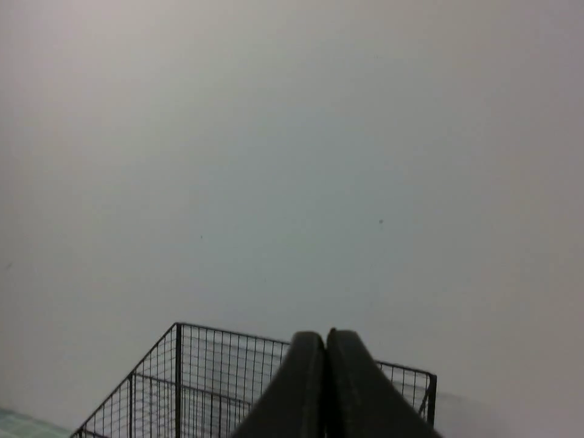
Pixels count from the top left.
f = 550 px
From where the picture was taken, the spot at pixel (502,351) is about 23.3 inches away.
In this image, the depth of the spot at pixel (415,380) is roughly 25.1 inches.
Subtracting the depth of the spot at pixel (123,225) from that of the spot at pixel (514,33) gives -10.9 inches.
